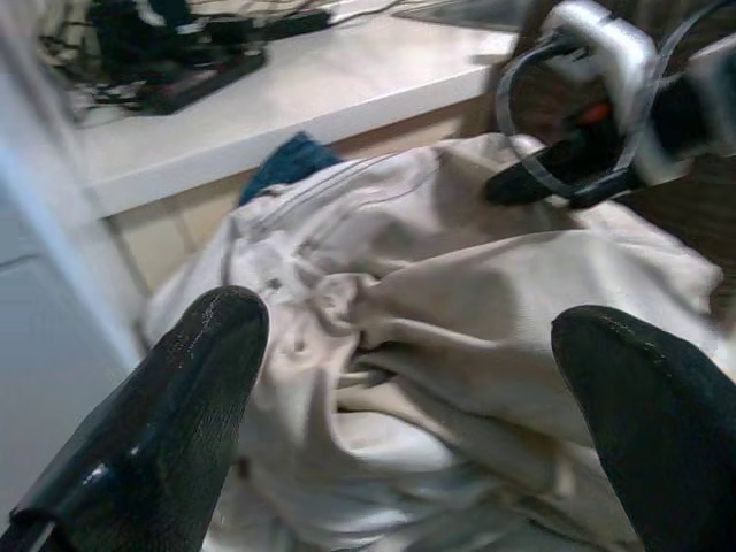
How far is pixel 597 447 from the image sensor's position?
0.284 feet

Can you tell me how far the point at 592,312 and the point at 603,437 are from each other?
0.02m

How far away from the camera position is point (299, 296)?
32.3cm

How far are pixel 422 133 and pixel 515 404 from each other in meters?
0.56

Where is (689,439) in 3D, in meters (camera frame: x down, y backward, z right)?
(0.022, -0.063, 0.043)

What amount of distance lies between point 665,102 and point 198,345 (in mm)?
264

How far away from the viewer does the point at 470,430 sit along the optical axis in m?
0.22

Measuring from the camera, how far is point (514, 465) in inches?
8.54

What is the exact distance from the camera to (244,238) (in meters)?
0.36

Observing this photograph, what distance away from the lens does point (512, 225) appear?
290mm

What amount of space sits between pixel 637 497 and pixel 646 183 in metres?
0.23

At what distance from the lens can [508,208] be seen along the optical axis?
295 mm

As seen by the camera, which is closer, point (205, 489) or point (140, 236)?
point (205, 489)

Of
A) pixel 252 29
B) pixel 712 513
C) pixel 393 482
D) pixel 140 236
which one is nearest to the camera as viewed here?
pixel 712 513

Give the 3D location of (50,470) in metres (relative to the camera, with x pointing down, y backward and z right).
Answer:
(0.023, -0.055, -0.038)

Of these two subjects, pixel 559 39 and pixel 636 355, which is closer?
pixel 636 355

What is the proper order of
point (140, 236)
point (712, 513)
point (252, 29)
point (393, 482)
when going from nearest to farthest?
point (712, 513) < point (393, 482) < point (140, 236) < point (252, 29)

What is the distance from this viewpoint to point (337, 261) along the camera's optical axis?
34.3cm

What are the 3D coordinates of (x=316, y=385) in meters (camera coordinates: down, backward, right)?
(0.051, -0.215, -0.025)

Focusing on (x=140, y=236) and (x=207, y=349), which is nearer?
(x=207, y=349)

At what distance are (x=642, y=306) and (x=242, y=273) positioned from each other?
0.817 feet

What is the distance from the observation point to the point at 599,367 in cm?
8.5

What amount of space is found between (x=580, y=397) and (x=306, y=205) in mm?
308
